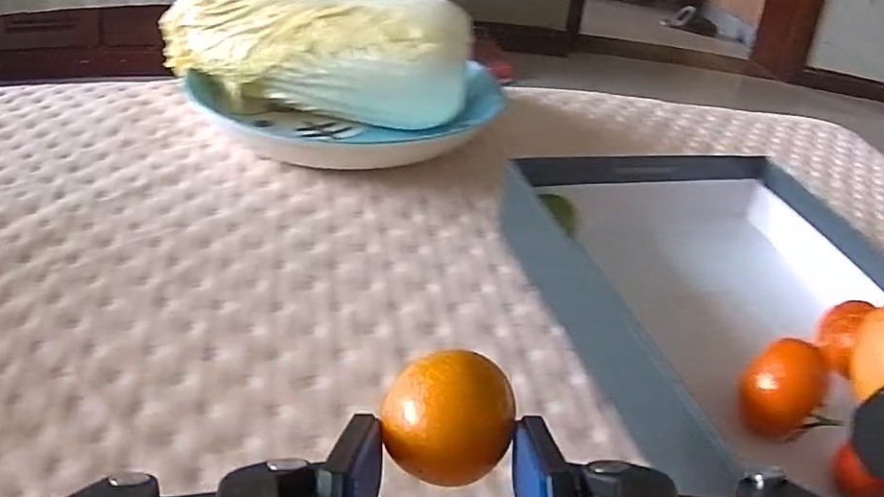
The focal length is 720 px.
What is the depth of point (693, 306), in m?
0.334
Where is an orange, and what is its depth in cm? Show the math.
Location: (447, 415)
Endpoints: (411, 474), (488, 358)
Size in the image = sqrt((488 - 411)**2 + (474 - 358)**2) = 139 px
Actual size ~ 3.0 cm
Depth = focal length * actual size / size in the image = 720 * 3.0 / 139 = 15.5 cm
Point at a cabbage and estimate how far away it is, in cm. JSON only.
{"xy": [383, 60], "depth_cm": 40.3}
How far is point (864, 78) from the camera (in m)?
2.567
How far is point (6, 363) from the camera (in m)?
0.245
